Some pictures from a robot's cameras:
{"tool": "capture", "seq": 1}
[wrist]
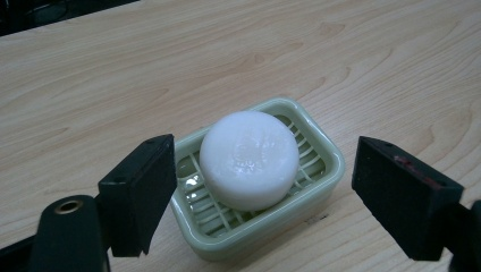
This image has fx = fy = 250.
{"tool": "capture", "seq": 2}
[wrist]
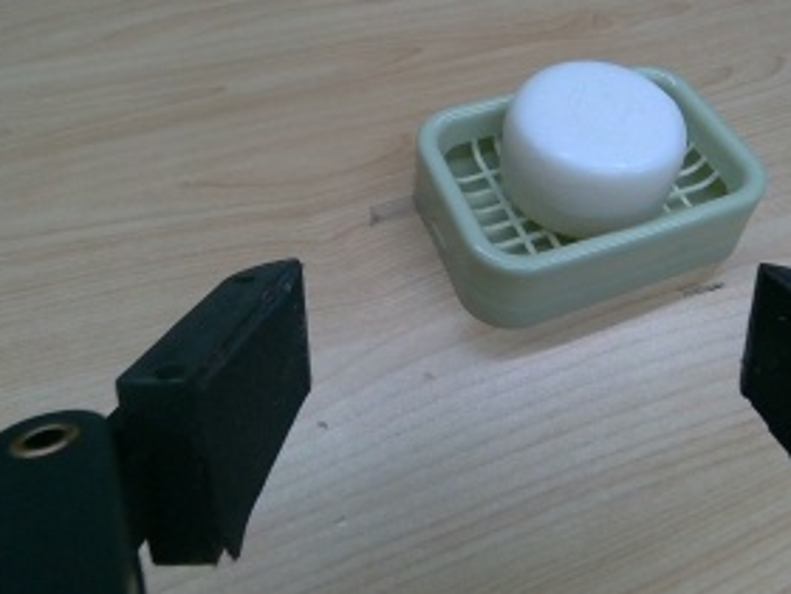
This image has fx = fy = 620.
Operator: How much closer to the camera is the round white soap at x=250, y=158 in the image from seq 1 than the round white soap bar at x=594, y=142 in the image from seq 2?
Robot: 5.4 centimeters.
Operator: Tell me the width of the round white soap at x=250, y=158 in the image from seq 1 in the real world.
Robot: 6.2 centimeters.
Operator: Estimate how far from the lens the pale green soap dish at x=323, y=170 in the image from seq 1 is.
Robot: 18.5 centimeters.
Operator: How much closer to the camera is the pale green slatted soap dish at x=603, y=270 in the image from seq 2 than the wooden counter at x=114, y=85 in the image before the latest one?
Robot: 4.0 centimeters.
